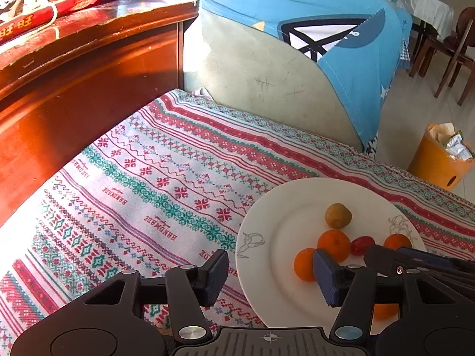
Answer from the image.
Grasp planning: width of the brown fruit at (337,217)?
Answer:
1.0 inches, roughly.
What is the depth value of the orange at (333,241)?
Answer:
Somewhere near 9.2 inches.
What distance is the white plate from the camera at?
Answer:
Depth: 10.5 inches.
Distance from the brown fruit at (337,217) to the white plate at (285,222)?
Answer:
approx 2.1 inches
